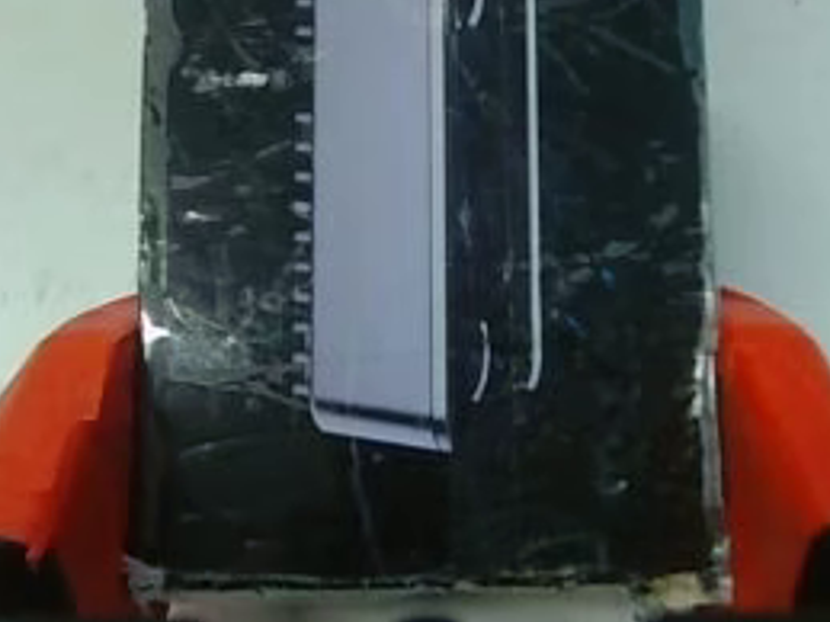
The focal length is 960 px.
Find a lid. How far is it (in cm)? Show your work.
Position in the image: (421, 81)
Endpoints: (145, 96), (700, 96)
Size in the image = 700 - 145 = 555 px
Actual size: about 6.1 cm
Depth = focal length * actual size / size in the image = 960 * 6.1 / 555 = 10.6 cm
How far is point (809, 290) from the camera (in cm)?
14.5
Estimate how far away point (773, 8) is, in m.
0.175
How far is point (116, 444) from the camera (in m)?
0.099
